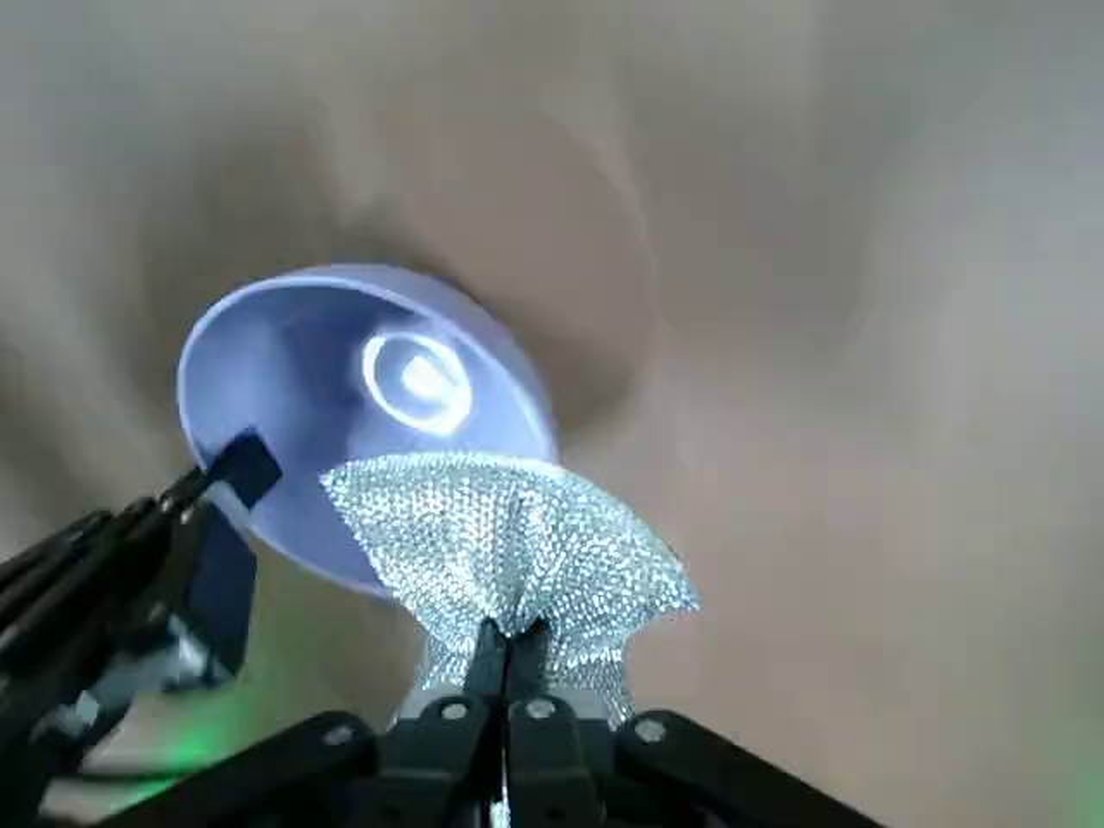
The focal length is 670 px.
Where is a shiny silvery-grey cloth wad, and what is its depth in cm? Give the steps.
Pixel: (516, 545)
Opposite edges: (364, 551), (686, 612)
Size in pixels = √((686 − 364)² + (612 − 551)²) = 328 px
True size ≈ 7.3 cm
Distance from the camera = focal length × true size / size in pixels = 670 × 7.3 / 328 = 14.9 cm
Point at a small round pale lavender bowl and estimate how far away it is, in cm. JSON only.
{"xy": [328, 370], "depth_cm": 27.5}
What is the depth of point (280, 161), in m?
0.24
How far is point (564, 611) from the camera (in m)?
0.14
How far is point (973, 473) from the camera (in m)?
0.26
